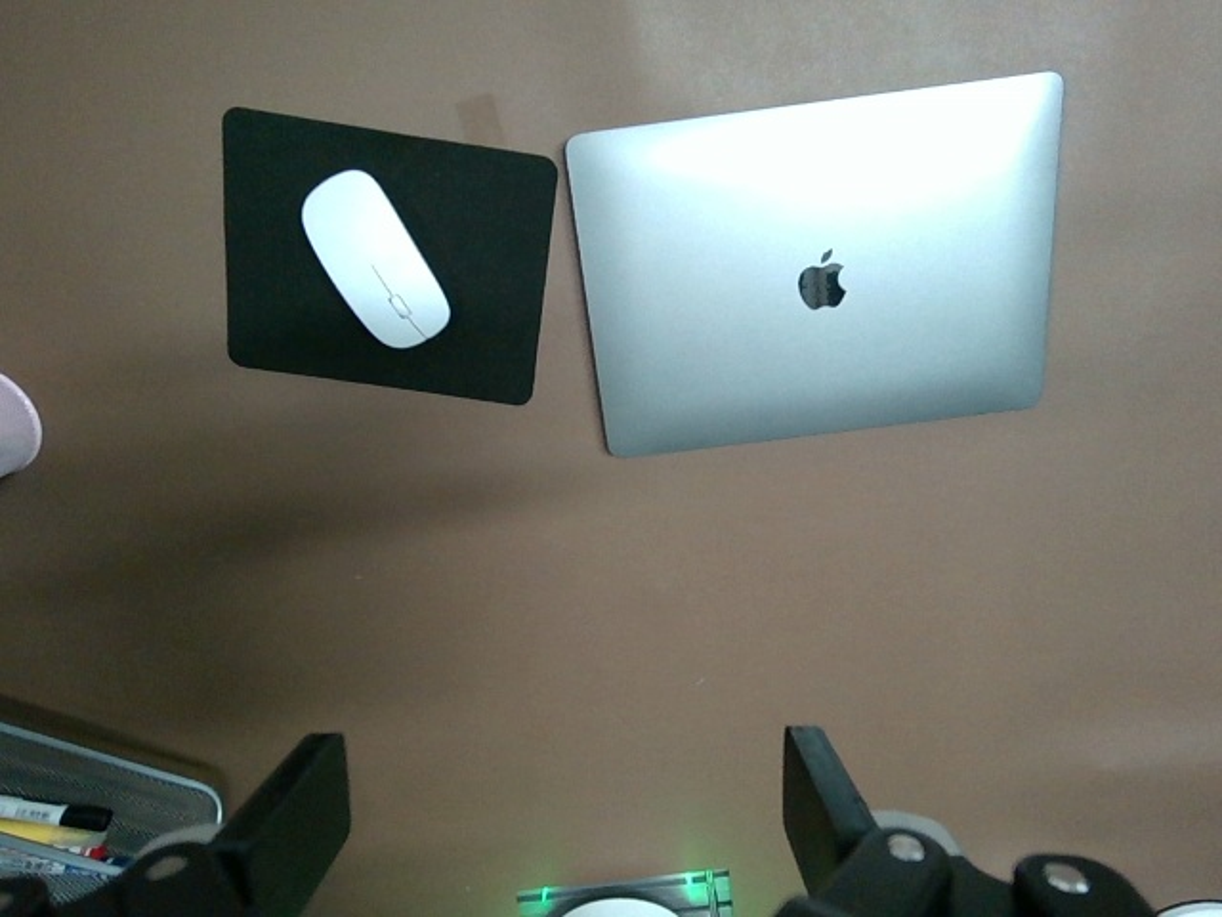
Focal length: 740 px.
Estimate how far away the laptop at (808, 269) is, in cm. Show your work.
Physical span ≈ 30.2 cm
Endpoints: (586, 298), (1052, 238)
Span in pixels = √((1052 − 586)² + (298 − 238)²) = 470 px
Distance = focal length × physical span / span in pixels = 740 × 30.2 / 470 = 47.5 cm
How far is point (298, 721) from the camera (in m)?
0.602
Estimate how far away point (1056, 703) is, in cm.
60.3
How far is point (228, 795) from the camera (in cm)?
62.9
